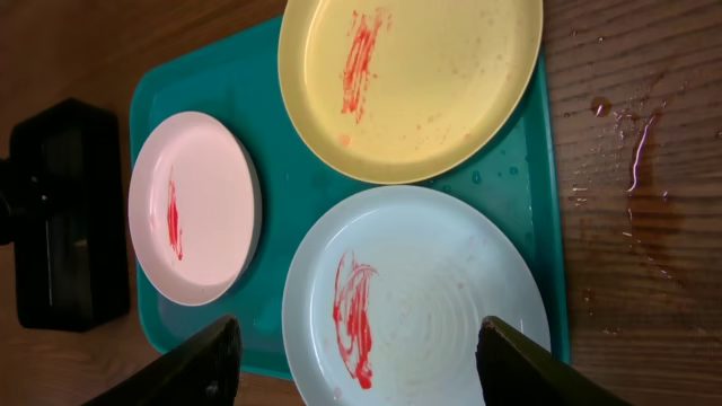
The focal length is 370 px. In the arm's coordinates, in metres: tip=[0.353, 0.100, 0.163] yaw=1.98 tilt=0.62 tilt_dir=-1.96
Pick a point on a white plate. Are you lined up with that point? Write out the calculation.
White plate: pixel (434, 264)
Where the gripper would land if lowered straight down: (468, 257)
Gap right in the image ≈ -0.022 m
Gap up in the image ≈ -0.007 m
Image right, in the arm's axes = (cos(yaw), sin(yaw)) = (cos(1.98), sin(1.98)) = (-0.398, 0.917)
Image up, in the arm's axes = (-sin(yaw), cos(yaw)) = (-0.917, -0.398)
Move = gap right · image right + gap up · image up = -0.022 · (-0.398, 0.917) + (-0.007) · (-0.917, -0.398) = (0.015, -0.017) m
Target = tip + move = (0.353, 0.100) + (0.015, -0.017) = (0.368, 0.083) m
Length of the move = √(0.015² + (-0.017)²) = 0.023 m
Lined up (within 0.02 m)? 0.023 ≥ 0.02, so no
